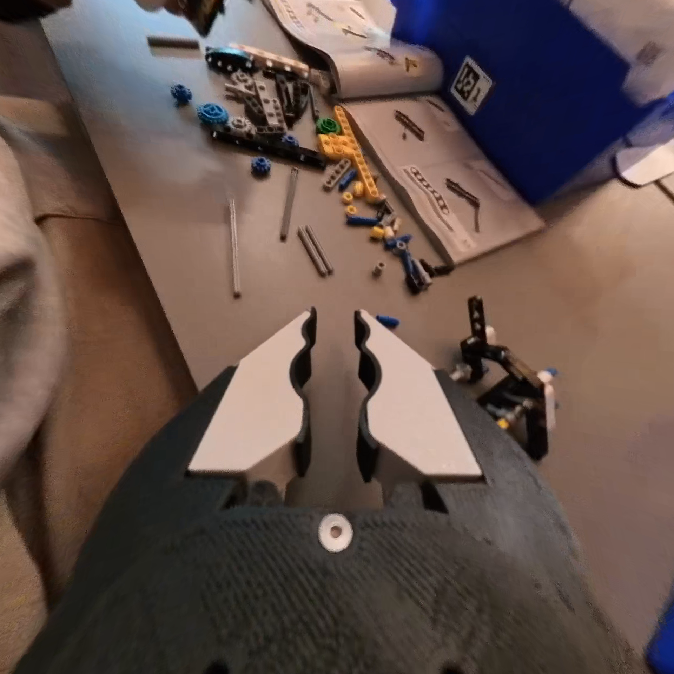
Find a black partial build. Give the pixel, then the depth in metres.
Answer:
(510, 383), 0.172 metres

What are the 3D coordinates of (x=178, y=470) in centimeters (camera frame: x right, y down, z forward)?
(-3.6, 3.0, 6.4)

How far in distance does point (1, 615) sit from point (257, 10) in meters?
0.486

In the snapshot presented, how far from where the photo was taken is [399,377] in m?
0.090

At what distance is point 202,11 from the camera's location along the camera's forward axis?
15.3cm

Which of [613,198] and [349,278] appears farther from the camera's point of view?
[613,198]

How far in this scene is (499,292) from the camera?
8.83 inches

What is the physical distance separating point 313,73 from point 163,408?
1.012 feet

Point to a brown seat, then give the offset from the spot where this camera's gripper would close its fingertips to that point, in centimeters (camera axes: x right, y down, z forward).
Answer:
(91, 291), offset (-13.4, -1.0, 0.2)

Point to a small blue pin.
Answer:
[388, 320]

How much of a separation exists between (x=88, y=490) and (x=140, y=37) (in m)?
0.336

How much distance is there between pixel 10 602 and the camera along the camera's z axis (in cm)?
12.5

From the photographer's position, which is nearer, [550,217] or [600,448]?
[600,448]

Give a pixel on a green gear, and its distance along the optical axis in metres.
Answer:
[327, 125], 0.236 metres

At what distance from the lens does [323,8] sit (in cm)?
31.8

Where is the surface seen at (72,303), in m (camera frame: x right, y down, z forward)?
(-0.143, -0.018, 0.152)

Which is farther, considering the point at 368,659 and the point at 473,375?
the point at 473,375

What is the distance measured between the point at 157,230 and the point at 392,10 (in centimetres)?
44.6

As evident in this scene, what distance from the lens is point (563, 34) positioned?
20.6 cm

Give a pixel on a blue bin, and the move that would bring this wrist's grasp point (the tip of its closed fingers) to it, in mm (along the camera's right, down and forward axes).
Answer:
[529,91], offset (162, -192, 86)

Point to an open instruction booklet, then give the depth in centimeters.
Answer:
(437, 175), 25.4 centimeters

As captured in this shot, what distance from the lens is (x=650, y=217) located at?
331mm

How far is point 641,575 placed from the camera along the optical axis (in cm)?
16.5
